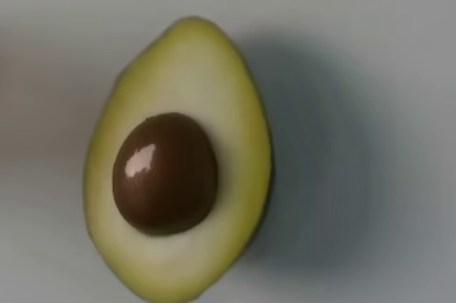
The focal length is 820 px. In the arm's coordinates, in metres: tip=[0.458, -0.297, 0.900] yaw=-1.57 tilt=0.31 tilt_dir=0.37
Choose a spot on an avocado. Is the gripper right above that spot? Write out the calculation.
Avocado: pixel (177, 166)
Where the gripper would land: (336, 91)
Error right in the picture ≈ -0.049 m
Error up in the picture ≈ -0.018 m
Picture right, in the arm's axes = (cos(yaw), sin(yaw)) = (cos(-1.57), sin(-1.57)) = (0.001, -1.000)
Picture up, in the arm's axes = (-sin(yaw), cos(yaw)) = (1.000, 0.001)
Move = error right * picture right + error up * picture up = -0.049 * (0.001, -1.000) + (-0.018) * (1.000, 0.001) = (-0.018, 0.049) m
Target = tip + move = (0.458, -0.297) + (-0.018, 0.049) = (0.440, -0.248) m
Length of the move = sqrt((-0.018)^2 + 0.049^2) = 0.052 m
Lined up (within 0.02 m)? 0.052 >= 0.02, so no
